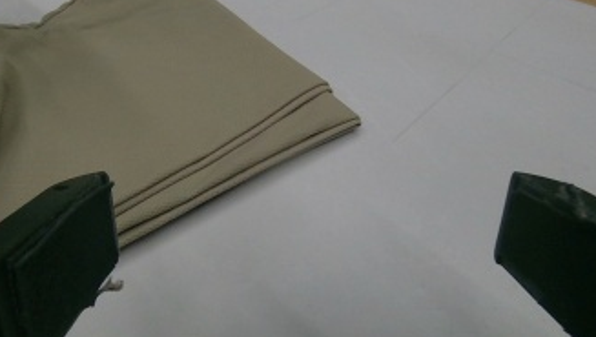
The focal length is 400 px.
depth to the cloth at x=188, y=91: 21.7cm
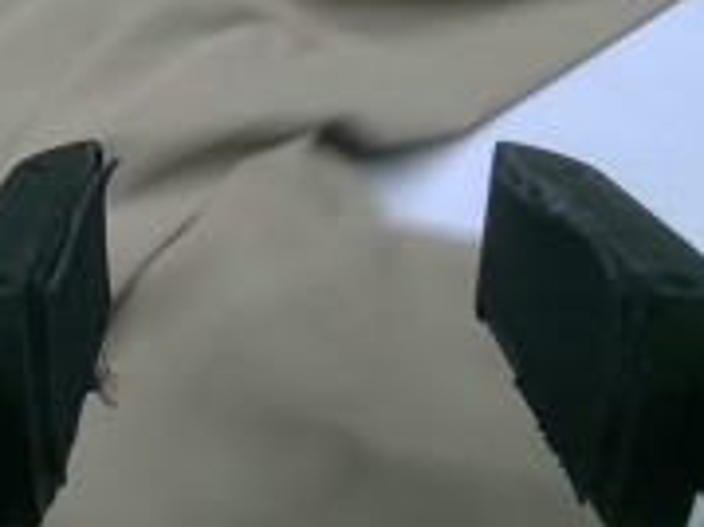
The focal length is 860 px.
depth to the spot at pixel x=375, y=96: 21.8cm
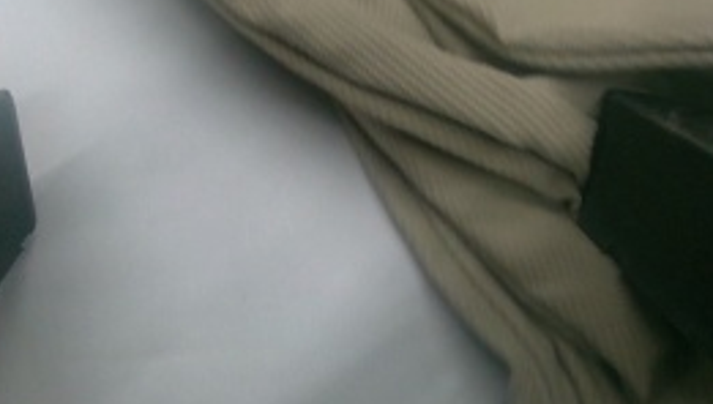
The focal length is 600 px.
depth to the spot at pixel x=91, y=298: 9.2cm
